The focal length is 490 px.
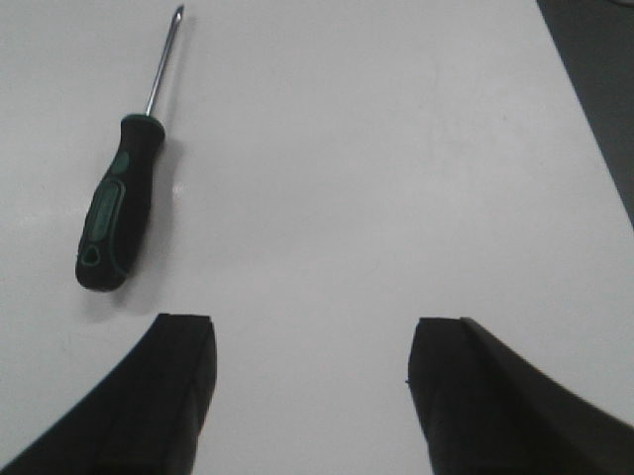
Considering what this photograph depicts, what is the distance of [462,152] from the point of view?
278 millimetres

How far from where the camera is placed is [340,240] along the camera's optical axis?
0.269 meters

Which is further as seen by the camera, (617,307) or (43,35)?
(43,35)

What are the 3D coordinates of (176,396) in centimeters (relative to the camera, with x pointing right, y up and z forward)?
(-2.4, -2.9, 8.4)

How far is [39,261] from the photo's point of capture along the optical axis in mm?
293

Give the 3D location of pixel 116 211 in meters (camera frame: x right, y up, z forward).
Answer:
(-0.108, 0.006, 0.265)

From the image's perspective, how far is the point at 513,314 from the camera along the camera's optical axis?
0.242 meters

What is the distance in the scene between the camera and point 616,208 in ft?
0.831

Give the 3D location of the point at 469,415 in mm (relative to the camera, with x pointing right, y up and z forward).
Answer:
(25, -32, 84)

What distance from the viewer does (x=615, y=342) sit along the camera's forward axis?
23.1cm

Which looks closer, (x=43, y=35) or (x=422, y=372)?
(x=422, y=372)

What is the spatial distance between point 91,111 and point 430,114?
0.723 ft

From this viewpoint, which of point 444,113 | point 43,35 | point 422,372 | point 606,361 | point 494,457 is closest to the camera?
point 494,457

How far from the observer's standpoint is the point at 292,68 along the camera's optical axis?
31.8 cm

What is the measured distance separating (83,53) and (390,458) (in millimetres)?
327

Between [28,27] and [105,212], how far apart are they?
0.677ft

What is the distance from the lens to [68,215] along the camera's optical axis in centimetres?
30.2

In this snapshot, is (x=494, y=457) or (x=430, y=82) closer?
(x=494, y=457)

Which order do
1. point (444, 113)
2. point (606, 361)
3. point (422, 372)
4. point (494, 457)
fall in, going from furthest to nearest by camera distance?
point (444, 113) > point (606, 361) > point (422, 372) > point (494, 457)

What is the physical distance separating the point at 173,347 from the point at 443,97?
9.53 inches

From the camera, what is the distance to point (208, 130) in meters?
0.310

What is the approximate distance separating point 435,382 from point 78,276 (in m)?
0.216

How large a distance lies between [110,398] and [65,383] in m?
0.215
